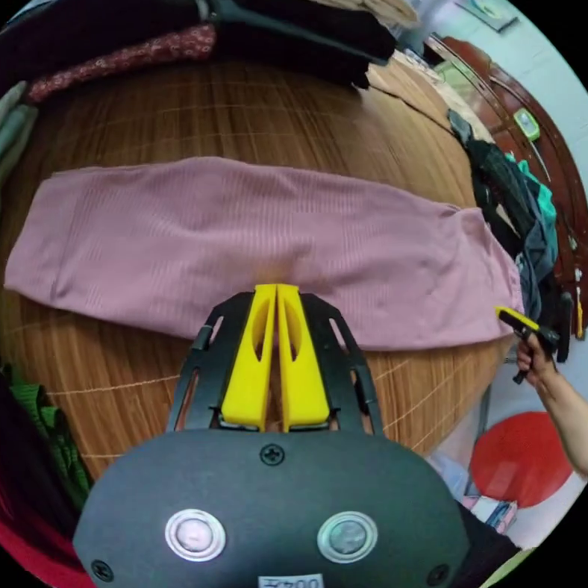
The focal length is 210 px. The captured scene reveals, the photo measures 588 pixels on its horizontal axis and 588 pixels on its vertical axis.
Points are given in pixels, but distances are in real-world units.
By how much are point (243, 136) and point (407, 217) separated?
0.968ft

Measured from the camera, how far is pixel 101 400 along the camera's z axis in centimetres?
15.5

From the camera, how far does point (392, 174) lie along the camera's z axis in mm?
367

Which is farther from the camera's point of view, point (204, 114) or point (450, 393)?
point (450, 393)

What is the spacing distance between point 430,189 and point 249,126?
1.420ft

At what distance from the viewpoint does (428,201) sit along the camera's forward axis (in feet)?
1.185

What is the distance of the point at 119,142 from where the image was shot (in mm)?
189

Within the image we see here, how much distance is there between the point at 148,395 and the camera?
0.588 ft

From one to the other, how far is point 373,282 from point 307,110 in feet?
1.142

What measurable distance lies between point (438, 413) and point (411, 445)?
9.0 centimetres

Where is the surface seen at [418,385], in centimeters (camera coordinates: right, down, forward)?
(22.0, 15.6, 31.2)

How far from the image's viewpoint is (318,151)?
303 millimetres

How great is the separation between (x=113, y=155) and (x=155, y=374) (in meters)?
0.305

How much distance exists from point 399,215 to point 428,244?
81mm

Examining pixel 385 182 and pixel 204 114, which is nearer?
pixel 204 114

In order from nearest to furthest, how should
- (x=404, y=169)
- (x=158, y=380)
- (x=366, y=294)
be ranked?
(x=158, y=380)
(x=366, y=294)
(x=404, y=169)

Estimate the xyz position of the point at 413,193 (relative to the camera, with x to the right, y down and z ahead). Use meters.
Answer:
(0.259, -0.211, 0.385)

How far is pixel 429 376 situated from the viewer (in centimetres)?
32.5

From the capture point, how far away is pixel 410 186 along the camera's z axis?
386mm

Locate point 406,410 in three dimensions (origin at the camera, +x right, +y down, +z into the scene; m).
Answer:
(0.192, 0.192, 0.296)

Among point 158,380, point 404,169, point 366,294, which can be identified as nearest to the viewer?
point 158,380

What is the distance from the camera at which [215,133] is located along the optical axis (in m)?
0.244

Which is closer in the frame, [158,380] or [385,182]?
[158,380]
